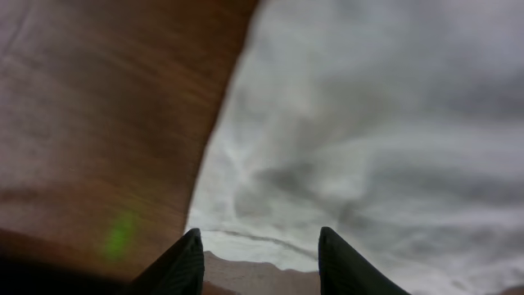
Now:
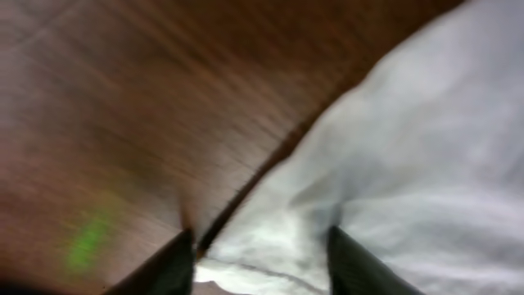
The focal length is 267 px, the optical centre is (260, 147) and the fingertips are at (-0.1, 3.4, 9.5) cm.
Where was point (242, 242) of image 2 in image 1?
[217, 210]
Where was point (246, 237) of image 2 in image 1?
[219, 205]
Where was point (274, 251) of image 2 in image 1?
[249, 215]
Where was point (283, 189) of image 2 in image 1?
[229, 154]
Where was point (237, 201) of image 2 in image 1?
[194, 171]
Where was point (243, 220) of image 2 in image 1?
[205, 187]
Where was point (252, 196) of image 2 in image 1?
[203, 164]
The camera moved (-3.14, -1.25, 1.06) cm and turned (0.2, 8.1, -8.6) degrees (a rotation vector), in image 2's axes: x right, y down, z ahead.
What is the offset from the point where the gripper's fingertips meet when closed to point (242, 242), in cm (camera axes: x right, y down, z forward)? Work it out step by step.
In image 1: (217, 210)
Lens distortion: small
With the camera's turn undone = (217, 210) rotated by (-0.2, -8.1, 8.6) degrees = (168, 203)
Shift in x = 168 - 242 = -74 px
Pixels from centre = 168 - 260 = -92 px
Depth = (focal length × move right - pixels from centre × move ahead) / shift = (267 × (-3.14) - (-92) × 1.06) / (-74) = (-838.38 - (-97.52)) / (-74) = -740.86 / (-74) = 10.0 cm
Right of the camera = (x - centre x) × depth / focal length = (242 - 260) × 10.0 / 267 = -0.7 cm
Down from the camera = (y - centre y) × depth / focal length = (242 - 147) × 10.0 / 267 = 3.6 cm
From the fingertips = (right, down, depth) - fingertips = (-0.7, 3.6, 10.0) - (-0.1, 3.4, 9.5) = (-0.6, 0.2, 0.5) cm
Between the fingers? yes
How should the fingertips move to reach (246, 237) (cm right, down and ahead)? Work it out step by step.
In image 1: (219, 205)
Lens distortion: small
With the camera's turn undone = (219, 205) rotated by (-0.2, -8.1, 8.6) degrees = (171, 198)
Shift in x = 171 - 246 = -75 px
Pixels from centre = 171 - 260 = -89 px
Depth = (focal length × move right - pixels from centre × move ahead) / shift = (267 × (-3.14) - (-89) × 1.06) / (-75) = (-838.38 - (-94.34)) / (-75) = -744.04 / (-75) = 9.9 cm
Right of the camera = (x - centre x) × depth / focal length = (246 - 260) × 9.9 / 267 = -0.5 cm
Down from the camera = (y - centre y) × depth / focal length = (237 - 147) × 9.9 / 267 = 3.3 cm
From the fingertips = (right, down, depth) - fingertips = (-0.5, 3.3, 9.9) - (-0.1, 3.4, 9.5) = (-0.4, -0.1, 0.4) cm
Between the fingers? yes
